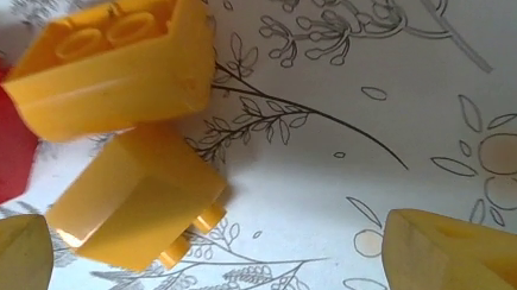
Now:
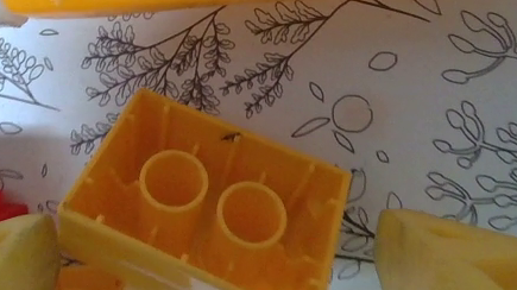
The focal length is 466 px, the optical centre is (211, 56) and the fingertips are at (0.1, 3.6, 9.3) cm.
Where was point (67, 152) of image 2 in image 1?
[9, 13]
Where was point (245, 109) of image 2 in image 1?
out of view
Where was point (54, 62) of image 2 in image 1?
out of view
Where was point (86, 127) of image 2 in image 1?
out of view
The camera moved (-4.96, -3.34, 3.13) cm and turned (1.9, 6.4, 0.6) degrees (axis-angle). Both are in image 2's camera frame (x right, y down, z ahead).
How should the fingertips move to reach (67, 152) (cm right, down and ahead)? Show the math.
In image 1: (9, 13)
Lens distortion: small
Without the rotation = (9, 13) rotated by (-1.9, -6.4, -0.6) degrees = (-56, 29)
Disparity in x = -56 - 67 = -123 px
Pixels from centre = -56 - 211 = -267 px
Depth = (focal length × move right - pixels from centre × move ahead) / disparity = (466 × (-4.96) - (-267) × 3.13) / (-123) = (-2311.36 - (-835.71)) / (-123) = -1475.65 / (-123) = 12.0 cm
Right of the camera = (x - centre x) × depth / focal length = (67 - 211) × 12.0 / 466 = -3.7 cm
Down from the camera = (y - centre y) × depth / focal length = (152 - 56) × 12.0 / 466 = 2.5 cm
From the fingertips = (right, down, depth) - fingertips = (-3.7, 2.5, 12.0) - (0.1, 3.6, 9.3) = (-3.8, -1.1, 2.7) cm
Is that point where the fingertips would close? no
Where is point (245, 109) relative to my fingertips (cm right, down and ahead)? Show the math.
In image 1: out of view, so can't triangulate
Depth ≈ 11.1 cm
Right of the camera = (x - centre x) × depth / focal length = (245 - 211) × 11.1 / 466 = 0.8 cm
Down from the camera = (y - centre y) × depth / focal length = (109 - 56) × 11.1 / 466 = 1.3 cm
From the fingertips = (right, down, depth) - fingertips = (0.8, 1.3, 11.1) - (0.1, 3.6, 9.3) = (0.7, -2.3, 1.8) cm
Is that point where the fingertips would close? no
